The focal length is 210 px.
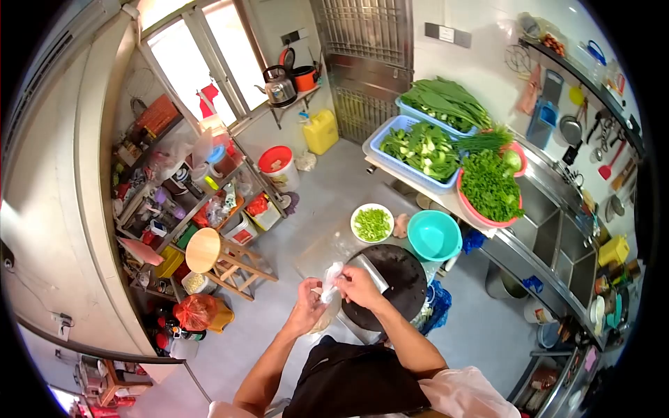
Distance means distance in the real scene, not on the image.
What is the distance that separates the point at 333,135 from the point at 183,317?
7.081 feet

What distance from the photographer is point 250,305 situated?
4.909ft

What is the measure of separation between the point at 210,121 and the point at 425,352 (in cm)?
160.8

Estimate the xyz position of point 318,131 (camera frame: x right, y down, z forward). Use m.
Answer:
(-0.064, -0.752, 1.923)

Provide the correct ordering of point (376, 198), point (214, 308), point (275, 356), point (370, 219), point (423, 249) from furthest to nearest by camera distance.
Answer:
point (214, 308), point (376, 198), point (370, 219), point (423, 249), point (275, 356)

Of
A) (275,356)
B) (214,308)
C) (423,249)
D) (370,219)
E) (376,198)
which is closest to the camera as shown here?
(275,356)

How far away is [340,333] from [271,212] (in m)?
1.068

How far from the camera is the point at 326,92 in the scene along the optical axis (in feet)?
6.357

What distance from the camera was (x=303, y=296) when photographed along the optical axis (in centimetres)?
47.3

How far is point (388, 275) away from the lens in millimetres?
795

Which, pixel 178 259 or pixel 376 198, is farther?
pixel 178 259

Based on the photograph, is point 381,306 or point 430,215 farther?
point 430,215

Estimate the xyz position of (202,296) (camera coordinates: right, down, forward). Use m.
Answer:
(-0.917, 0.635, 1.315)

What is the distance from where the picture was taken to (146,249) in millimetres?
1015

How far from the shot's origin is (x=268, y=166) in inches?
73.80

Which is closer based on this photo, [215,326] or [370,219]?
[370,219]

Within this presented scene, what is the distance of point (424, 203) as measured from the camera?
1.714 meters

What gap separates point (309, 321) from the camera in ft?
1.511

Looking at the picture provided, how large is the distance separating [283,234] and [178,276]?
3.532ft

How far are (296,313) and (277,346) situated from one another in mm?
98

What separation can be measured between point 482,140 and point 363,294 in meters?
0.879

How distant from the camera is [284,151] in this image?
1.796 meters

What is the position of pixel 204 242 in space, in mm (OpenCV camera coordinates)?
(-689, 180, 1073)
